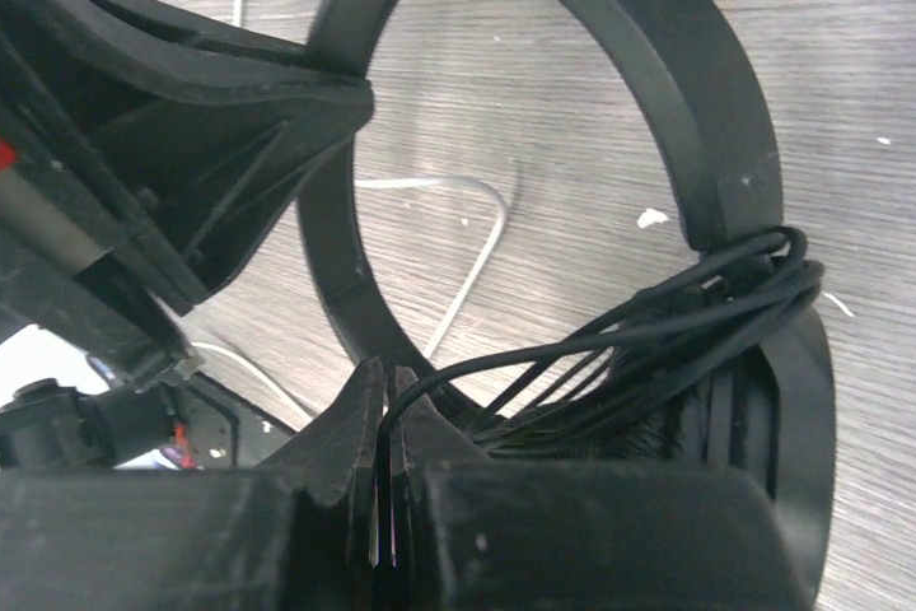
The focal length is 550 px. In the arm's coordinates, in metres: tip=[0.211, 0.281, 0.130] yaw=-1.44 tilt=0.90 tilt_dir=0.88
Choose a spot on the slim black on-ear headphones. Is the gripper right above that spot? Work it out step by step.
Slim black on-ear headphones: at (748, 419)
Spot straight below the gripper: (567, 300)
Gap right in the picture ≈ 0.081 m
Gap up in the picture ≈ 0.005 m (measured parallel to the ground, though from here the point appears below the landing spot)
Picture right, in the arm's axes = (cos(yaw), sin(yaw)) = (cos(-1.44), sin(-1.44)) = (0.130, -0.991)
Picture up, in the arm's axes = (-sin(yaw), cos(yaw)) = (0.991, 0.130)
Move = gap right * picture right + gap up * picture up = 0.081 * (0.130, -0.991) + 0.005 * (0.991, 0.130) = (0.015, -0.080) m
Goal = tip + move = (0.211, 0.281) + (0.015, -0.080) = (0.226, 0.201) m
Distance to move = sqrt(0.015^2 + (-0.080)^2) = 0.081 m
Lined up (within 0.02 m)? 0.081 >= 0.02, so no
